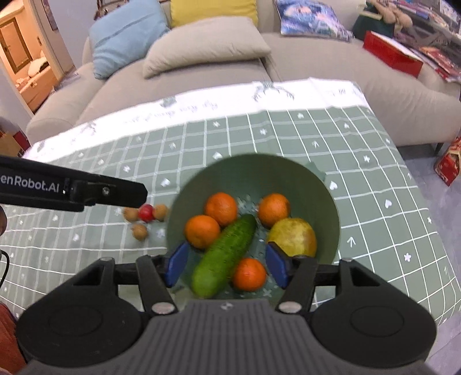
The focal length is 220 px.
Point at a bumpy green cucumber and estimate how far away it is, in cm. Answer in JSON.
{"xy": [213, 272], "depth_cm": 19.3}
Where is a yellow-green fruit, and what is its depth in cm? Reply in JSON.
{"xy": [293, 234], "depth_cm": 23.0}
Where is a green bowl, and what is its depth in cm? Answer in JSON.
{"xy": [248, 177], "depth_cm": 30.1}
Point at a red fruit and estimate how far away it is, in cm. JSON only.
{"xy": [146, 211], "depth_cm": 32.7}
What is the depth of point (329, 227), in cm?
22.4
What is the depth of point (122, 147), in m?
0.466
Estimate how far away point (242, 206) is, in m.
0.328
